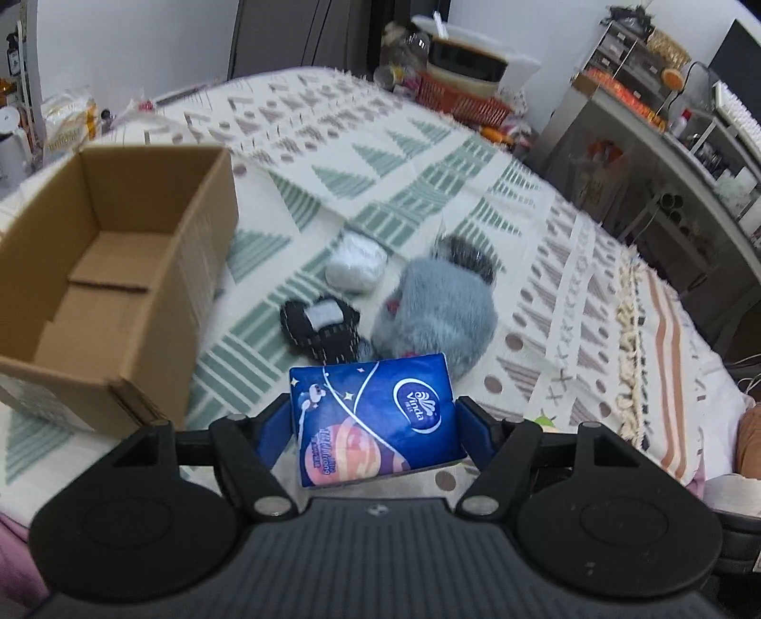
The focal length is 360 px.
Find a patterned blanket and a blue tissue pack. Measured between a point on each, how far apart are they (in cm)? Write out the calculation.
Patterned blanket: pixel (593, 340), depth: about 36.2 cm
Blue tissue pack: pixel (376, 417), depth: about 13.3 cm
Offset across the image: about 25.6 cm
Depth offset = 36.2 - 13.3 = 22.9 cm
Total distance = sqrt(offset across the image^2 + depth offset^2) = sqrt(25.6^2 + 22.9^2) = 34.3 cm
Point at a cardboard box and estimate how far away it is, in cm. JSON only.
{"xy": [112, 261], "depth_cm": 24.7}
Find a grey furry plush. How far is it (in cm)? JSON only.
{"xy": [440, 308], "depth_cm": 21.2}
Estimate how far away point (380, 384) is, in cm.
14.0
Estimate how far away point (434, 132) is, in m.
0.533
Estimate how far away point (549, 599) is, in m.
0.035
